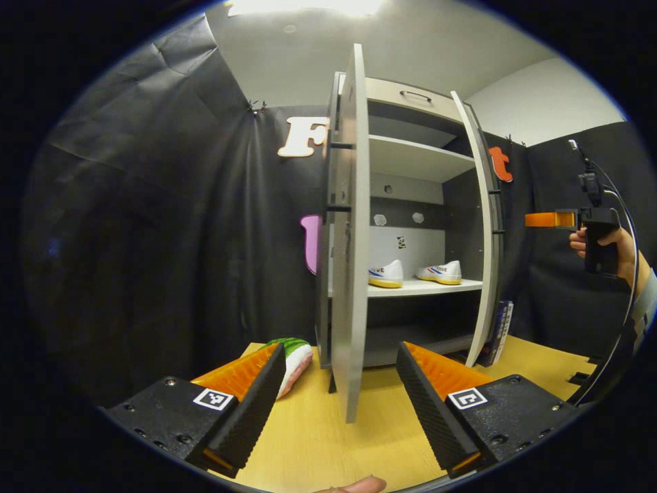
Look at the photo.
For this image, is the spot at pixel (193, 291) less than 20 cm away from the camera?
No
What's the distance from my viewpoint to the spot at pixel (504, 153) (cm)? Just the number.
84.7
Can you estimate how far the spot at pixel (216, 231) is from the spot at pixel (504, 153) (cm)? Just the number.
154.9
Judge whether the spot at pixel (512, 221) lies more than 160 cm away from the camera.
No
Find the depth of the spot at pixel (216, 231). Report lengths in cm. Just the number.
78.4
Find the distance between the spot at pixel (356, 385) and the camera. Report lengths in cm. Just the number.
20.4
